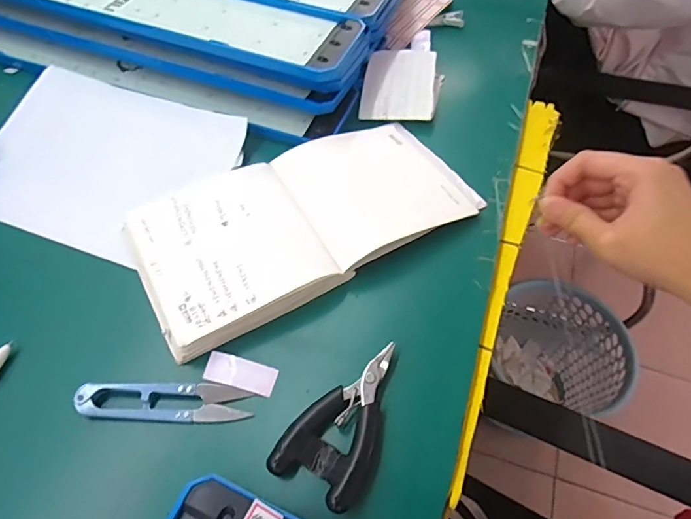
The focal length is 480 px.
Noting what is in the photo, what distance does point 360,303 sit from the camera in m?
0.329

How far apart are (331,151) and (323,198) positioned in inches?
2.10

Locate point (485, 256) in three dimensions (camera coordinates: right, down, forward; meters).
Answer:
(0.098, -0.002, 0.343)

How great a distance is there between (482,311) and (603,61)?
56.9cm

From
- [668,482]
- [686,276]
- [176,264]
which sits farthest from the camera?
[668,482]

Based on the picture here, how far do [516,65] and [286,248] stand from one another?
319 millimetres

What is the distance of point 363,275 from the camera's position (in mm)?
339

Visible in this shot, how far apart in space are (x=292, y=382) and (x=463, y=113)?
0.957 ft

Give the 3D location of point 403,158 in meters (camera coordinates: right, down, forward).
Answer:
(0.048, -0.083, 0.400)

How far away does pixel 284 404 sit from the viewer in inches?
11.56

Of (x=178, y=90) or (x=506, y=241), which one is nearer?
(x=506, y=241)

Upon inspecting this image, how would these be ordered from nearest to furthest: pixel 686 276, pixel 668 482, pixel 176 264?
pixel 686 276 → pixel 176 264 → pixel 668 482

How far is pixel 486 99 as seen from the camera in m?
0.456

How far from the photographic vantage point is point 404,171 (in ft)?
1.282

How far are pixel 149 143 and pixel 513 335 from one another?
925mm

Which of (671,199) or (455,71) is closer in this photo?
(671,199)

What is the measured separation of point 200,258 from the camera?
33.2cm

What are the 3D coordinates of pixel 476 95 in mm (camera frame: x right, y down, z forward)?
(124, -155, 462)

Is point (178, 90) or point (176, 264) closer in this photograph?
point (176, 264)

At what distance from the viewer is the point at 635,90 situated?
72.4cm

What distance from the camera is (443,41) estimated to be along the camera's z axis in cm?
51.6

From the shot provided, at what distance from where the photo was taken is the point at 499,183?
383 mm

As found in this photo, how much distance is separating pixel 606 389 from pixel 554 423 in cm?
77.4
